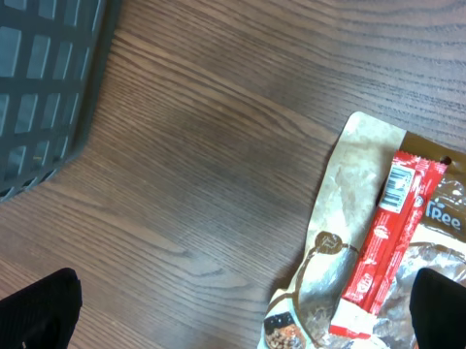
<question>The gripper needs to line up with the red stick pack; what side-to-side move does that take?</question>
<answer>Roughly 0.122 metres to the right for the red stick pack.</answer>
<question>What is the remaining forward travel for the fingers to reach the red stick pack?</question>
<answer>Something like 0.124 metres.</answer>
